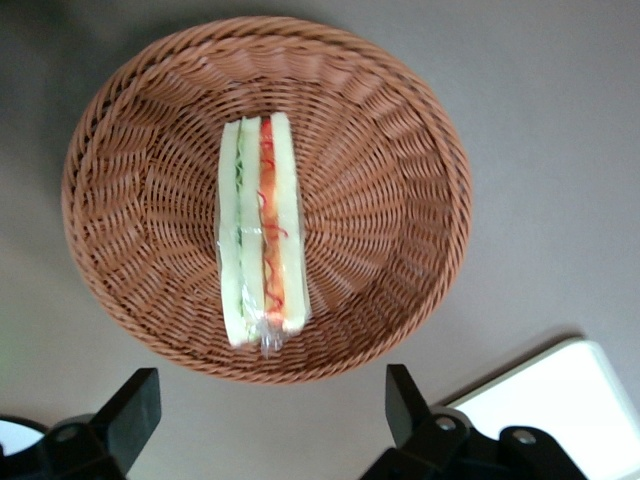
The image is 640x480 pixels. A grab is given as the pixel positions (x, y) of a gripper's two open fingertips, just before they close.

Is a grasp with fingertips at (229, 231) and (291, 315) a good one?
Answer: No

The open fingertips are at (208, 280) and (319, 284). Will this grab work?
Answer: Yes

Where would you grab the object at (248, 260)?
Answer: [[204, 282], [320, 270]]

